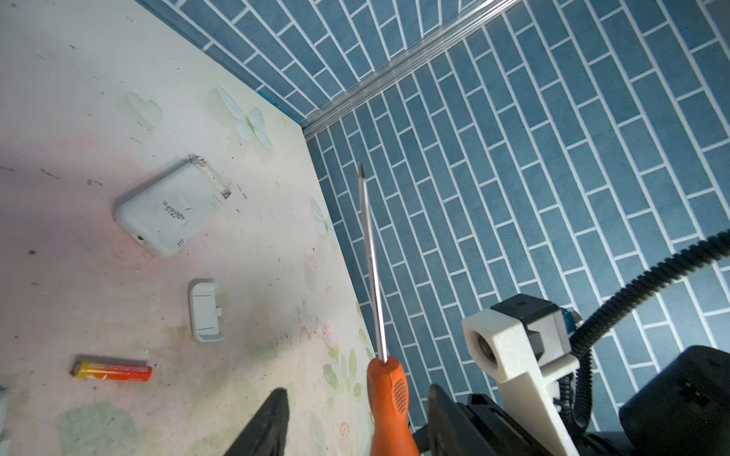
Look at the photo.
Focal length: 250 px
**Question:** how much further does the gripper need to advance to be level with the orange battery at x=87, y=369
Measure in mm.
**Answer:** Approximately 59 mm

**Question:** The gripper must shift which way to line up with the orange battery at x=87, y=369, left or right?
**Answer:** Left

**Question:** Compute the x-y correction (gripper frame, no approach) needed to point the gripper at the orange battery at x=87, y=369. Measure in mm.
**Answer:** Left: 176 mm; down: 54 mm

